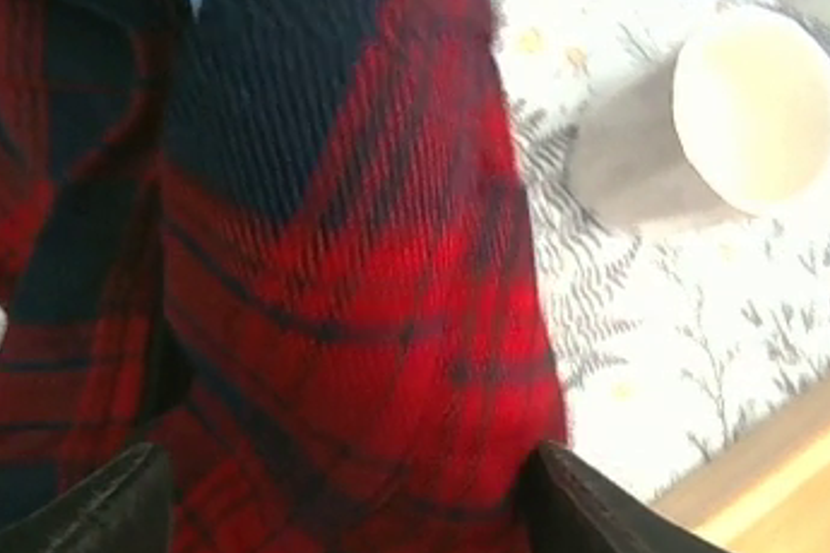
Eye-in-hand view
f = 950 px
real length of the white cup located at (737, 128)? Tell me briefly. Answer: 11.7 centimeters.
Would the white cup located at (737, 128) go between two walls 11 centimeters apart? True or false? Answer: True.
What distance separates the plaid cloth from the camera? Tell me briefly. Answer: Somewhere near 11.8 centimeters.
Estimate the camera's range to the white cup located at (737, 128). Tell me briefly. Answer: Depth: 37.7 centimeters.
